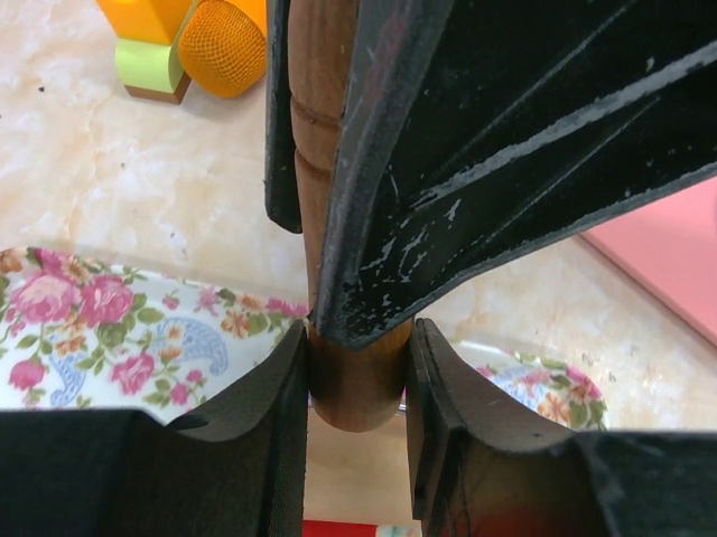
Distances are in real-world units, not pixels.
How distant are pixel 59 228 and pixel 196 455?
0.260 m

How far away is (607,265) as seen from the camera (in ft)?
0.787

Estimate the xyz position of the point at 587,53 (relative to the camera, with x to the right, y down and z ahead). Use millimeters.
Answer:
(31, -29, 65)

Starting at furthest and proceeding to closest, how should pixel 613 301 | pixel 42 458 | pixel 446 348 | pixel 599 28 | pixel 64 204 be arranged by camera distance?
pixel 64 204 > pixel 613 301 > pixel 446 348 > pixel 599 28 > pixel 42 458

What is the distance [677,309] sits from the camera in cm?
22.5

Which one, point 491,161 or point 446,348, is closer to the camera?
point 491,161

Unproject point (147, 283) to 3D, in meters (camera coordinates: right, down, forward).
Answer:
(-0.102, 0.007, 0.235)

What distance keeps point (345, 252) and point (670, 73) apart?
0.165ft

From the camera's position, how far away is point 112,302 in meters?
0.239

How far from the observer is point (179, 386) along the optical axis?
0.222m

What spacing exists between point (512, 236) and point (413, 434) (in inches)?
1.95

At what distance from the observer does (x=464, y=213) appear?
8.1cm

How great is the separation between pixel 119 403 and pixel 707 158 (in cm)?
23.3

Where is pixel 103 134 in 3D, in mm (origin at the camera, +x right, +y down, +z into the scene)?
(-146, -77, 277)

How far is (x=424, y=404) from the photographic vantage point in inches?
3.59

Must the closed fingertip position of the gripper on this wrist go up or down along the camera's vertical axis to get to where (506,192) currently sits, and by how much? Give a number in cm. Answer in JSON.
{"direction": "up", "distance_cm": 3.2}

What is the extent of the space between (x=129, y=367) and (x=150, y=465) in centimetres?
21.4

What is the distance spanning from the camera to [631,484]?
3.1 cm

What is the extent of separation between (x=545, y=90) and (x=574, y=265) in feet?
0.636

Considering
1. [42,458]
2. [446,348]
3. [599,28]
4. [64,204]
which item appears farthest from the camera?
[64,204]

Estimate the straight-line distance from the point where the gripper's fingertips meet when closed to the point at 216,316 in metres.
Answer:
0.111

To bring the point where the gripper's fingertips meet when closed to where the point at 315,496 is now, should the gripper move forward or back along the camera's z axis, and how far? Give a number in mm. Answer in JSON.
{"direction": "forward", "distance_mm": 55}

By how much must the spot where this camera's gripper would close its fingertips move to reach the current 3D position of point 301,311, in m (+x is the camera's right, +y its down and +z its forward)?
(-0.028, 0.000, 0.070)

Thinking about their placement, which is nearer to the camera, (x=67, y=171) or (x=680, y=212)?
(x=680, y=212)

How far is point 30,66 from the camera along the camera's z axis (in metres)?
0.297

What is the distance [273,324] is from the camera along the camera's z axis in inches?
9.11

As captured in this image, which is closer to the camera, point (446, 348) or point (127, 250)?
point (446, 348)
